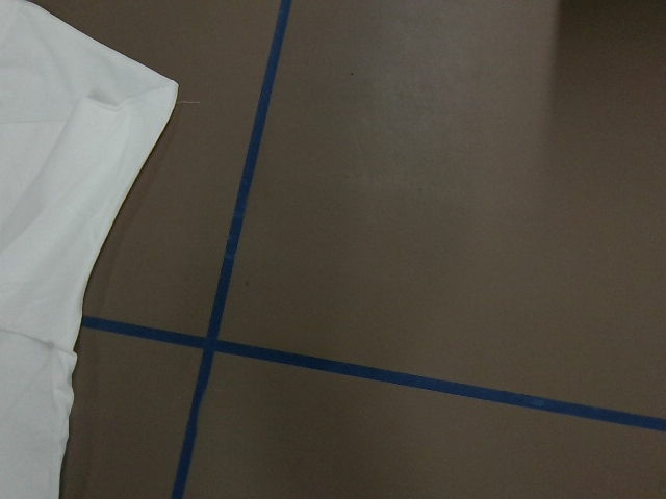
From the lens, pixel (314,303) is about 41.7cm away.
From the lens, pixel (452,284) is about 41.5cm away.
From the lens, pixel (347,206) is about 42.8cm away.
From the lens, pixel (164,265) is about 42.7cm away.
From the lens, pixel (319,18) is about 45.4cm away.
